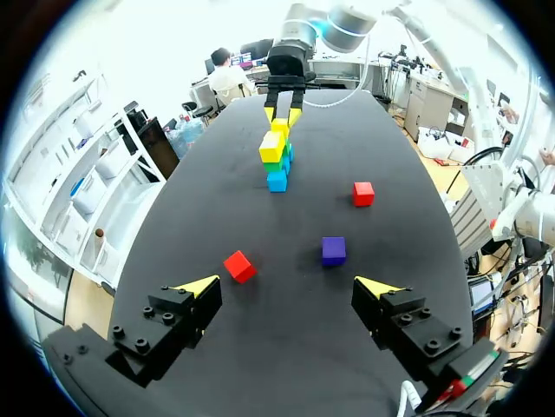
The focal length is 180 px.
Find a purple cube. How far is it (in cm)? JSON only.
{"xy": [334, 252], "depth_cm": 22.9}
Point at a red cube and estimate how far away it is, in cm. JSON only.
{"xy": [241, 269], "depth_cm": 23.2}
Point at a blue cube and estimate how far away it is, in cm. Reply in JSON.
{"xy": [276, 178], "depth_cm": 32.5}
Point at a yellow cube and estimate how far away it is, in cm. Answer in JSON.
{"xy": [270, 149], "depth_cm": 28.9}
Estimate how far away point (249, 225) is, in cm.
31.0
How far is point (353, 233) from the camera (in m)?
0.274
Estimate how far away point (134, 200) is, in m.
1.407
